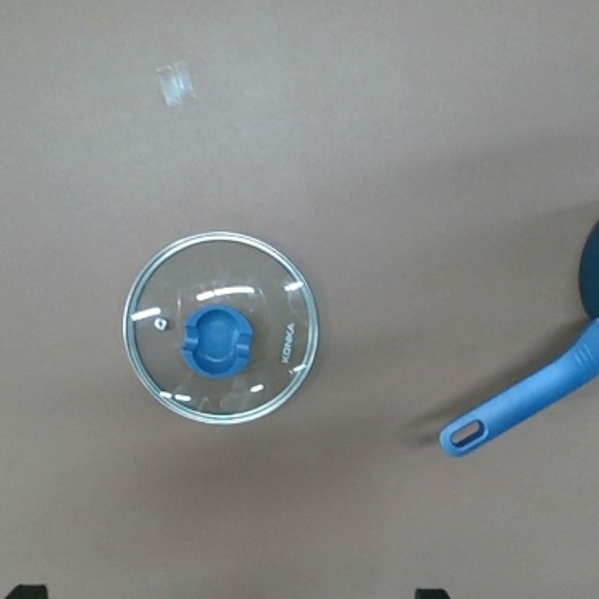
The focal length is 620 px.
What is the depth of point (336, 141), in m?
0.520
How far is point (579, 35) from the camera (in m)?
0.507
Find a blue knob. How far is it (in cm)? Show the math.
Location: (221, 334)
Edges: (210, 377), (224, 305)
Apparent size = √((224 − 210)² + (377 − 305)²) = 73 px
Real size ≈ 6.0 cm
Distance = focal length × real size ÷ apparent size = 620 × 6.0 ÷ 73 = 51.0 cm
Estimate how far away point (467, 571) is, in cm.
61.8
